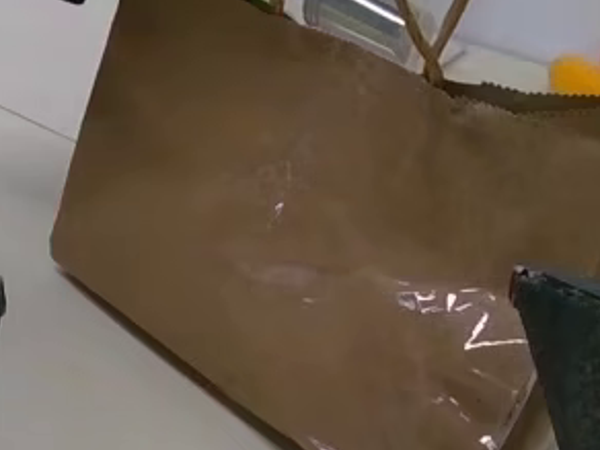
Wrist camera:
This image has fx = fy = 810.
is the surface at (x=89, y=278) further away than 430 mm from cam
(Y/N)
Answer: N.
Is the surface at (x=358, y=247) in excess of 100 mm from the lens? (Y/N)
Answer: Y.
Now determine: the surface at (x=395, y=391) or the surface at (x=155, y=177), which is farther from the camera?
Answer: The surface at (x=155, y=177).
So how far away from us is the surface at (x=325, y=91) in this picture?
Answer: Approx. 283 mm.
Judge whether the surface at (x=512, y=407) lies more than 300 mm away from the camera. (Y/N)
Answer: N.
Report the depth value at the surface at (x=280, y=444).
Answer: Approx. 294 mm.
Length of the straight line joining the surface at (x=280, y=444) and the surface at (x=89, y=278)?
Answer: Approx. 107 mm.
